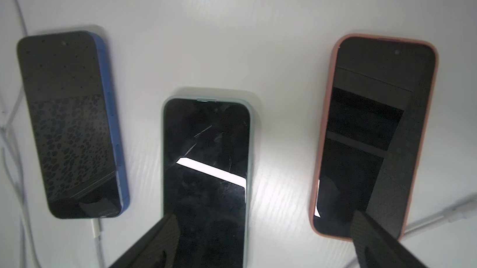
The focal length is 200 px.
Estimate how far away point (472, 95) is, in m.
0.152
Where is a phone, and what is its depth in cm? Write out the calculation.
Position in the image: (65, 68)
Edges: (58, 33), (89, 217)
Size in the image = √((89 − 58)² + (217 − 33)²) = 187 px
Real size ≈ 14.6 cm
Depth = focal length × real size / size in the image = 200 × 14.6 / 187 = 15.6 cm
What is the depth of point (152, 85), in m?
0.165
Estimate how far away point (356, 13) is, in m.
0.152
